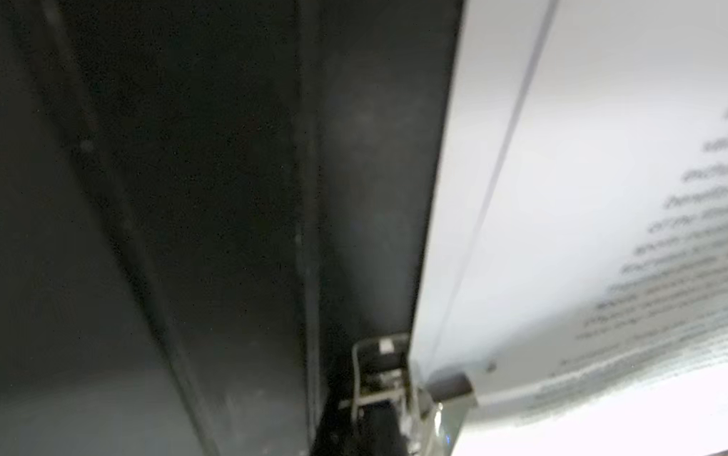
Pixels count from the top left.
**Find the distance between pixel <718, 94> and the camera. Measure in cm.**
around 5.9 cm

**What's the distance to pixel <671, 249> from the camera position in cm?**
around 8.7 cm

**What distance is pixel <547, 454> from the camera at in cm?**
around 17.2 cm

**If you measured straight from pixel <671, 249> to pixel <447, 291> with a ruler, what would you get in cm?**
around 4.3 cm

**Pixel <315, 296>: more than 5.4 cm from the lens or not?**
yes

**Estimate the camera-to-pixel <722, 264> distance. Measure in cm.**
around 9.8 cm

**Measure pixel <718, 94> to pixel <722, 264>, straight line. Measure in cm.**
around 5.2 cm

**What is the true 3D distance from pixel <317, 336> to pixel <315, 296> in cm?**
around 1.1 cm

